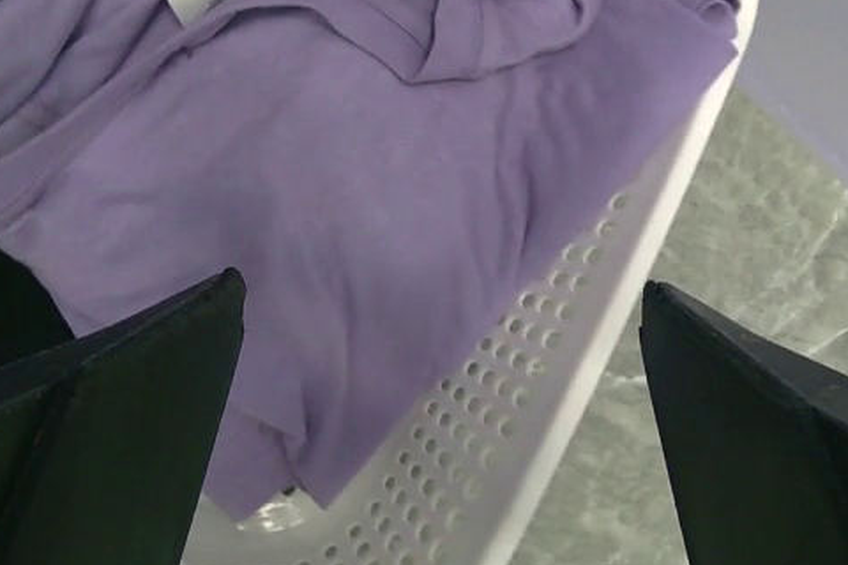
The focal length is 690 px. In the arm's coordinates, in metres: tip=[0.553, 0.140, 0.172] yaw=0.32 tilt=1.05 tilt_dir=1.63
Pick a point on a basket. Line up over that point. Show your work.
Basket: pixel (598, 334)
Where the gripper would land: (334, 290)
Offset right in the image ≈ 0.082 m
Offset up in the image ≈ -0.013 m
Image right, in the arm's axes = (cos(yaw), sin(yaw)) = (cos(0.32), sin(0.32)) = (0.949, 0.315)
Image up, in the arm's axes = (-sin(yaw), cos(yaw)) = (-0.315, 0.949)
Move = offset right × image right + offset up × image up = 0.082 × (0.949, 0.315) + (-0.013) × (-0.315, 0.949) = (0.082, 0.013) m
New position = tip + move = (0.553, 0.140) + (0.082, 0.013) = (0.635, 0.153) m
Length of the move = √(0.082² + 0.013²) = 0.083 m
Already lined up (within 0.02 m)? 0.083 ≥ 0.02, so no
